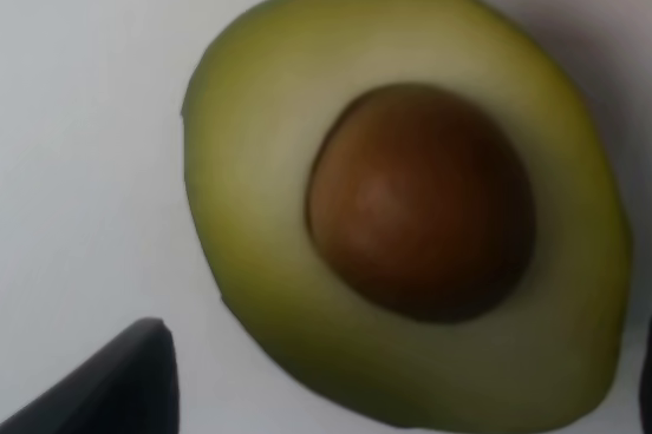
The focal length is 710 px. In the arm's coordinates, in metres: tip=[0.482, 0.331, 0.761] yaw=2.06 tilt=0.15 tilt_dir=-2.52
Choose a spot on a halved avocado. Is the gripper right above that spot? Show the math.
Halved avocado: at (523, 366)
Spot straight below the gripper: (404, 340)
Error right in the picture ~ 0.020 m
Error up in the picture ~ -0.005 m
Picture right, in the arm's axes = (cos(yaw), sin(yaw)) = (cos(2.06), sin(2.06)) = (-0.470, 0.883)
Picture up, in the arm's axes = (-sin(yaw), cos(yaw)) = (-0.883, -0.470)
Move = error right * picture right + error up * picture up = 0.020 * (-0.470, 0.883) + (-0.005) * (-0.883, -0.470) = (-0.005, 0.020) m
Goal = tip + move = (0.482, 0.331) + (-0.005, 0.020) = (0.477, 0.351) m
Length of the move = sqrt((-0.005)**2 + 0.020**2) = 0.021 m
Lined up (within 0.02 m)? 0.021 >= 0.02, so no
